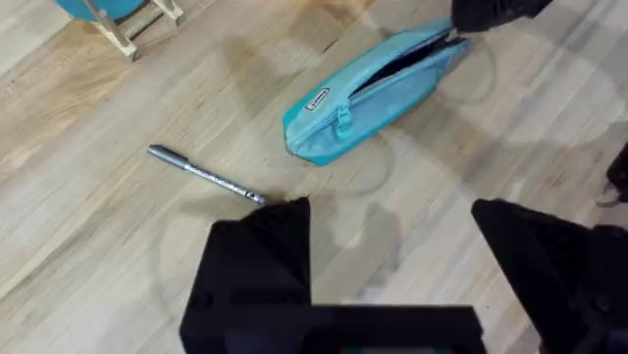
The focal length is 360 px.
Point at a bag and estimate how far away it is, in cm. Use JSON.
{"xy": [389, 79], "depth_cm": 34.8}
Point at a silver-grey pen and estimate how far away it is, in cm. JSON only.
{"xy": [173, 157], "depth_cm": 39.6}
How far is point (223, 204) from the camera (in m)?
0.407
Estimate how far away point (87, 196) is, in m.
0.389
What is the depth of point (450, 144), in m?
0.455
